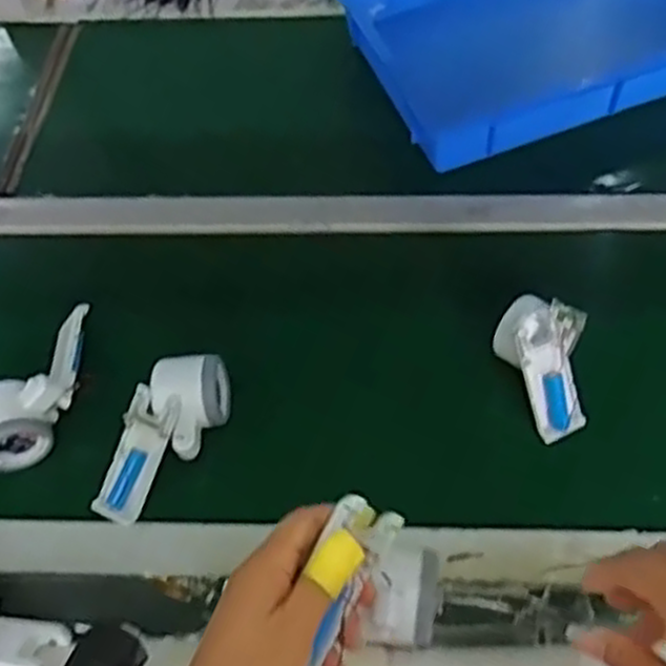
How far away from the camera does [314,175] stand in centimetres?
82.4

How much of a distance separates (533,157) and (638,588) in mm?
528

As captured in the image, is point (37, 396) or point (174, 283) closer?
point (37, 396)

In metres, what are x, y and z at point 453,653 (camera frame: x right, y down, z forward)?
(0.084, 0.223, 0.535)

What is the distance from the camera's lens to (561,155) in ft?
2.570

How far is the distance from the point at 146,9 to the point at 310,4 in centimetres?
20.5

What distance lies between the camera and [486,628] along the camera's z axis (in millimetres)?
558

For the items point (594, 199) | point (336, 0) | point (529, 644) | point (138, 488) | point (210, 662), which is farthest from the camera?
point (336, 0)

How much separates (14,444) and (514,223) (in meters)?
0.484

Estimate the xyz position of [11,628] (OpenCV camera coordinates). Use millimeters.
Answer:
(-228, 210, 567)

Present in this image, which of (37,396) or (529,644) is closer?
(529,644)

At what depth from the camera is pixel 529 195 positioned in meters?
0.761

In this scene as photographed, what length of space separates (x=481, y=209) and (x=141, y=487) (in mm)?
408

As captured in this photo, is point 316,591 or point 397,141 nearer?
point 316,591

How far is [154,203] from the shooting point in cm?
81.3

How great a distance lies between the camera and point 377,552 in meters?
0.432

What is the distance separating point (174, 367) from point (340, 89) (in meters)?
0.398

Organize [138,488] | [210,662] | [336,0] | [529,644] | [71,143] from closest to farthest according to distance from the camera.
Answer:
[210,662] < [529,644] < [138,488] < [71,143] < [336,0]

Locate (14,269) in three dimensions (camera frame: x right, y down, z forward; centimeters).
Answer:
(-32.5, -6.5, 82.2)

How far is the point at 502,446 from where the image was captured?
0.797 metres

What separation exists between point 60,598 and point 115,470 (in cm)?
10.2

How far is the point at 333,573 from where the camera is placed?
15.64 inches

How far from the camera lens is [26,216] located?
2.720 feet
